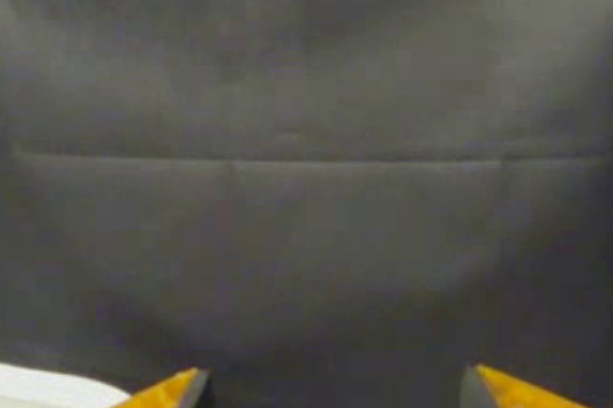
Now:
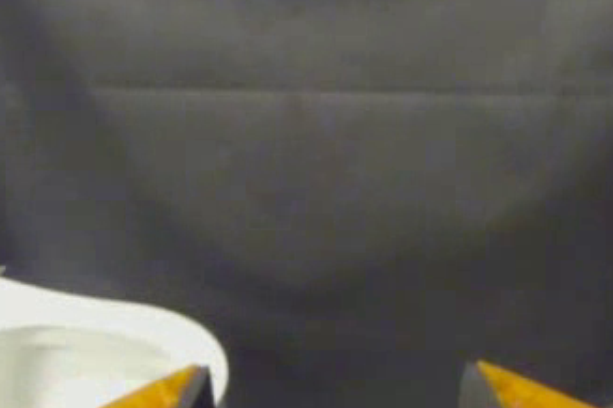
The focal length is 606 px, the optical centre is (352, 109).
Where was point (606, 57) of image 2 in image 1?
[552, 115]
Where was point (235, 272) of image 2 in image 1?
[173, 340]
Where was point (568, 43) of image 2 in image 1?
[513, 103]
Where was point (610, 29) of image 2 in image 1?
[555, 86]
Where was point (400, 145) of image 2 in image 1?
[340, 211]
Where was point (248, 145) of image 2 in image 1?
[182, 212]
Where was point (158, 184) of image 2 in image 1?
[91, 252]
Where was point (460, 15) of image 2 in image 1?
[400, 77]
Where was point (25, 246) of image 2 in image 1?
out of view
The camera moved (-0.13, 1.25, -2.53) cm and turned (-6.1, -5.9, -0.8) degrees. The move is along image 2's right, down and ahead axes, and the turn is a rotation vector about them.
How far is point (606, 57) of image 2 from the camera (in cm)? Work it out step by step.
Same point in image 1: (552, 115)
Lens distortion: too large to triangulate
Depth by eye ~ 64.4 cm
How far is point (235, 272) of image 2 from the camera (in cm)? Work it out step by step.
Same point in image 1: (173, 340)
Lens distortion: too large to triangulate
Depth by eye ~ 76.4 cm
